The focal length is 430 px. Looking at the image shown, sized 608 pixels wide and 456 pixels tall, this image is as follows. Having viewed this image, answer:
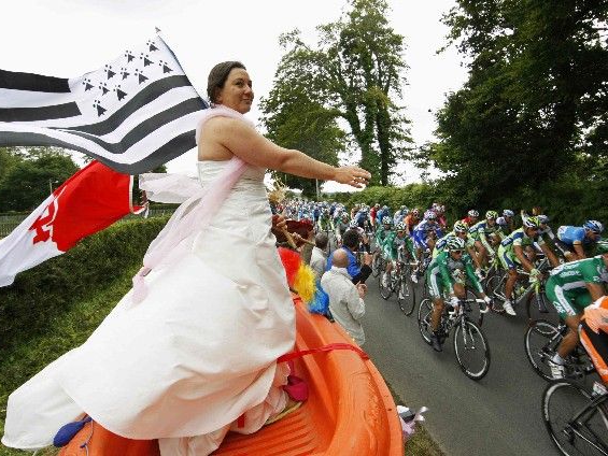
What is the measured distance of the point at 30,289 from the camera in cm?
725

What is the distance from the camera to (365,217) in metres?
19.9

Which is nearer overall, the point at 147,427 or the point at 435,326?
the point at 147,427

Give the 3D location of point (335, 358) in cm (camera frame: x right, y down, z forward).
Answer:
(16, 67, 221)

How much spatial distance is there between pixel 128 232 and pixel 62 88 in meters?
12.9

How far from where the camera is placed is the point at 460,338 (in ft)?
22.6

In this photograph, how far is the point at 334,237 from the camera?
75.8 ft

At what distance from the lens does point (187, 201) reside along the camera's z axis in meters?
1.97

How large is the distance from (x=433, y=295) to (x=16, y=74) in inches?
260

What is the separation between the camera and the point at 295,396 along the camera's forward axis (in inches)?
85.4

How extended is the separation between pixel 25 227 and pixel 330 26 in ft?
137

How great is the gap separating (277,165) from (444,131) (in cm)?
1978

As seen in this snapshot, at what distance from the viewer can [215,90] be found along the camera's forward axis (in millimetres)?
2116

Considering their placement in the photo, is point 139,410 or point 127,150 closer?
point 139,410

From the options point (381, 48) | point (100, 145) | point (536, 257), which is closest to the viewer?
point (100, 145)

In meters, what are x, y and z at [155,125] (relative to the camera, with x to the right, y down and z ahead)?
(-1.10, -0.76, 3.19)

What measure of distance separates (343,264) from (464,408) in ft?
7.94

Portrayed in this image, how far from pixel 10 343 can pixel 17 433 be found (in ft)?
20.3

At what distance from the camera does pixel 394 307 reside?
35.9 ft

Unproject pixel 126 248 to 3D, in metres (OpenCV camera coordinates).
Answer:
(-6.08, 0.72, 14.74)

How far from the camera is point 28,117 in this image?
284cm

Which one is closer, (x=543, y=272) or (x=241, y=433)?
(x=241, y=433)

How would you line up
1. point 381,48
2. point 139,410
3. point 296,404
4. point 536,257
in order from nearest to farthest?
point 139,410 < point 296,404 < point 536,257 < point 381,48
